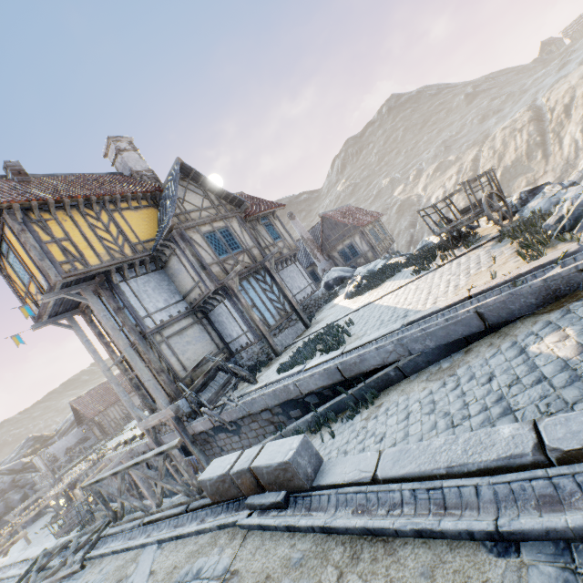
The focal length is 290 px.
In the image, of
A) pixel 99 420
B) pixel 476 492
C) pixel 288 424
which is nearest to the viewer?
pixel 476 492

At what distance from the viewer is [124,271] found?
12.2 meters

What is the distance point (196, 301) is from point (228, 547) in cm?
1078

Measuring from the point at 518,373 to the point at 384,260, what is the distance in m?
14.4

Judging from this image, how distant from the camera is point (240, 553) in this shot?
10.7 ft

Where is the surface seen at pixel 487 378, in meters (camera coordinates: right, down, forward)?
(2.80, 1.24, 4.16)

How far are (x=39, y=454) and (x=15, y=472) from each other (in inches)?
678

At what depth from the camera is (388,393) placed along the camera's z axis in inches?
243

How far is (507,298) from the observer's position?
468cm

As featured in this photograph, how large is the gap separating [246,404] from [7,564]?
28.2ft

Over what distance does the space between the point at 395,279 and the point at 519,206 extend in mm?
4565

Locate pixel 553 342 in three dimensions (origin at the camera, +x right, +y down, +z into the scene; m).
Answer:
(3.38, 0.65, 3.77)

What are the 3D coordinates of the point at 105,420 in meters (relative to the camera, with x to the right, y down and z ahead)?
(-21.47, 14.85, 33.59)

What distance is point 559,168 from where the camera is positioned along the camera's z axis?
34906 mm

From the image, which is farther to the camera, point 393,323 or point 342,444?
point 393,323

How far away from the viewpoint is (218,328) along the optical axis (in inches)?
563

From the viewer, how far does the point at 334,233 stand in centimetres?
2592

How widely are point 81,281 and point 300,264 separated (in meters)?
12.2

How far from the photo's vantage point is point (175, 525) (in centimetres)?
471

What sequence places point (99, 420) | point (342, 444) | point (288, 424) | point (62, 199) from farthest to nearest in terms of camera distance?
1. point (99, 420)
2. point (62, 199)
3. point (288, 424)
4. point (342, 444)

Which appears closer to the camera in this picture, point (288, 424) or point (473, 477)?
point (473, 477)

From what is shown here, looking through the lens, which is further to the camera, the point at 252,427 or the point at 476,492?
the point at 252,427

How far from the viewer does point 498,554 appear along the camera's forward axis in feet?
5.99
